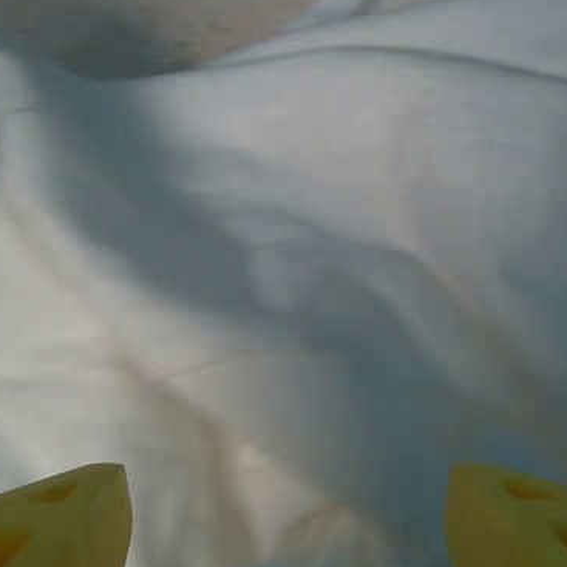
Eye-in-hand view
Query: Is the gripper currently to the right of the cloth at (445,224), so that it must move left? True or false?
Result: False.
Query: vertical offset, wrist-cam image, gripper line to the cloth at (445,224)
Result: Up 0.4 in.
